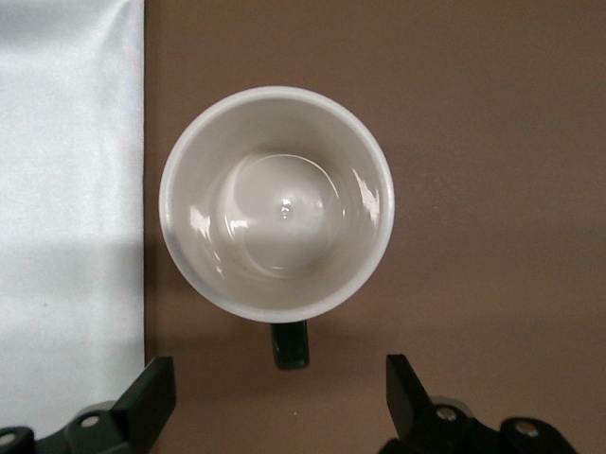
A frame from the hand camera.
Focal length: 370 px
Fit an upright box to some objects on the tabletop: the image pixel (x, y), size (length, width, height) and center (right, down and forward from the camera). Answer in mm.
white mug: [276, 203], [133, 101, 78], [-17, 4, 196] mm

